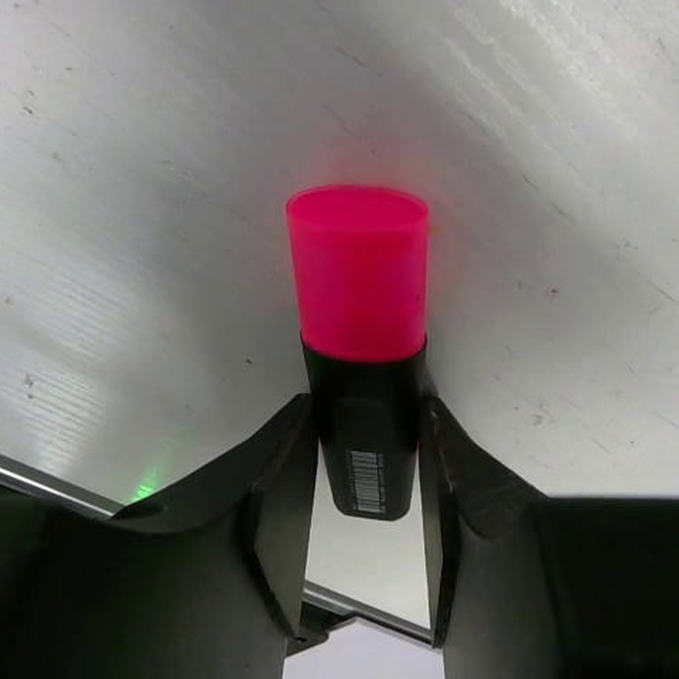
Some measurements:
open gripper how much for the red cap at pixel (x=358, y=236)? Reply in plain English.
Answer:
From the image, the width of the red cap at pixel (x=358, y=236) is estimated at 2.5 centimetres.
